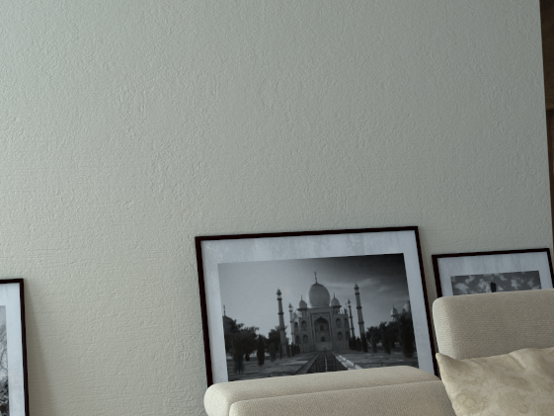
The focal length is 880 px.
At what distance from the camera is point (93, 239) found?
401 cm

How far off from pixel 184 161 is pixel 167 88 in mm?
359

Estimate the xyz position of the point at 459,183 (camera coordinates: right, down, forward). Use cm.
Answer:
(95, -13, 470)

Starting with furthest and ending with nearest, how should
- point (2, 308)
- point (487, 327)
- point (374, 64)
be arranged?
point (374, 64) > point (2, 308) > point (487, 327)

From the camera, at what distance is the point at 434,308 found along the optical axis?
9.94 feet

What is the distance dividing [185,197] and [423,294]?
1.32 meters

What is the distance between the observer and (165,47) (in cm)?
414

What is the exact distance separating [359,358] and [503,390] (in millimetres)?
1639

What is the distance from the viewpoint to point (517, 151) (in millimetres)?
4828

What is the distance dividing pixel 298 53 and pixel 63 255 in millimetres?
1529

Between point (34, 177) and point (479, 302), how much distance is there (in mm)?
2038

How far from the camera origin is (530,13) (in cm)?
487

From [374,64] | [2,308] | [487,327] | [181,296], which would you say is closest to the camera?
[487,327]

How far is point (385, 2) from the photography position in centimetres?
456

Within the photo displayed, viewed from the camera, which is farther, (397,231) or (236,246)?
(397,231)

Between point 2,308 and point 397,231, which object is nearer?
point 2,308

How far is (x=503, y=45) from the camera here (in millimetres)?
4806

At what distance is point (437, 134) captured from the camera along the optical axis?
466 centimetres

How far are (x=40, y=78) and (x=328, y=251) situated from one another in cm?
163

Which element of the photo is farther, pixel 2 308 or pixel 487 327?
pixel 2 308

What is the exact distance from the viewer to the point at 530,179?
15.9ft

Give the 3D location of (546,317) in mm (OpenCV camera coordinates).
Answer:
(903, 367, 3079)

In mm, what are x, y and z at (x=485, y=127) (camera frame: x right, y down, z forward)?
(1097, -427, 4759)
